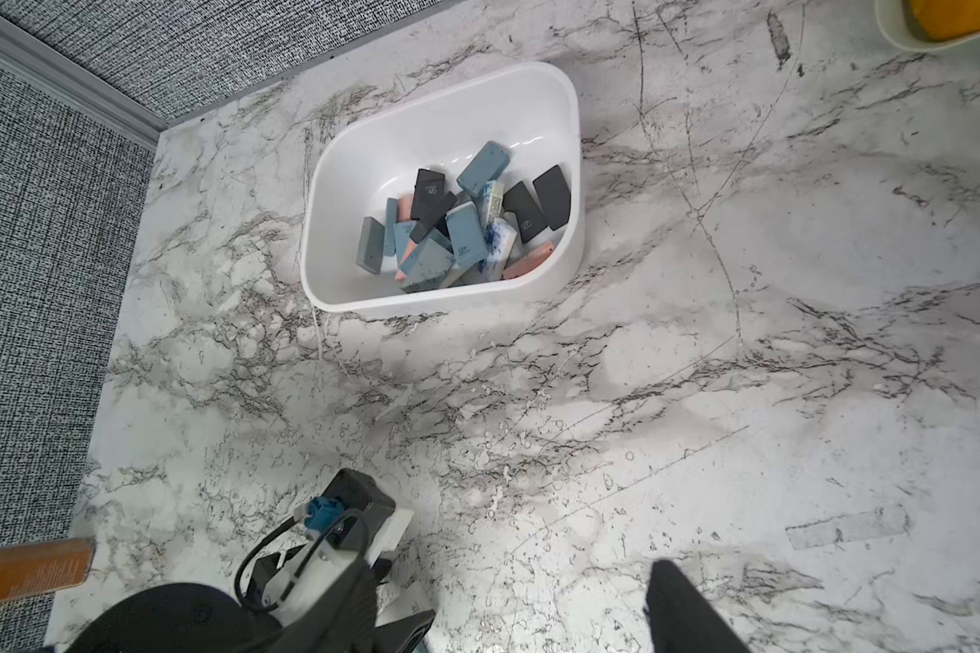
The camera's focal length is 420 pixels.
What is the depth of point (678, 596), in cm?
8.1
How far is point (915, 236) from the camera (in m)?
0.251
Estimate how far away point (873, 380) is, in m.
0.245
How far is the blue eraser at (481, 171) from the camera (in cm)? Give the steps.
True size ≈ 4.9 cm
Opposite edges: (466, 191), (502, 147)
Apparent size = √((502 - 466)² + (191 - 147)²) = 57 px
Distance from the camera = focal length × true size / apparent size = 420 × 4.9 / 57 = 36.1 cm
